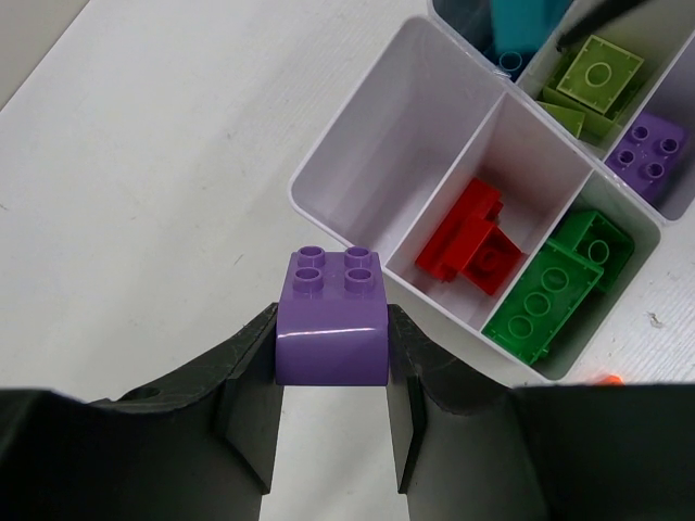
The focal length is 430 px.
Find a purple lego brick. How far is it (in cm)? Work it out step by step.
Pixel: (331, 342)
Edge pixels: (277, 315), (387, 315)
Apparent size = 387 - 277 = 110 px
Physical size: about 3.2 cm
Distance from the camera = focal length * physical size / apparent size = 430 * 3.2 / 110 = 12.5 cm
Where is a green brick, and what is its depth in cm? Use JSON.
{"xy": [558, 279], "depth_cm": 21.2}
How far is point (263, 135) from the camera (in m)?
0.327
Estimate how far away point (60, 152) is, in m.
0.360
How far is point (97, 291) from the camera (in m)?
0.336
